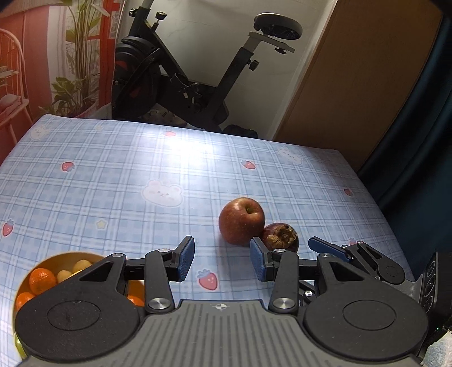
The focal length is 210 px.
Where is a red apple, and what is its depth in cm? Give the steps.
Location: (242, 217)
Edges: (241, 197), (241, 245)
Size in pixels = 245 - 197 = 48 px
Physical size ~ 6.3 cm
Depth = focal length * physical size / size in pixels = 210 * 6.3 / 48 = 27.6 cm
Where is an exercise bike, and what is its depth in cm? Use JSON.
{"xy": [140, 85], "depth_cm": 97.3}
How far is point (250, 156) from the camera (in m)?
0.446
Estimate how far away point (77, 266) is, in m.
0.187
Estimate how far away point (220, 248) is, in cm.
28.8
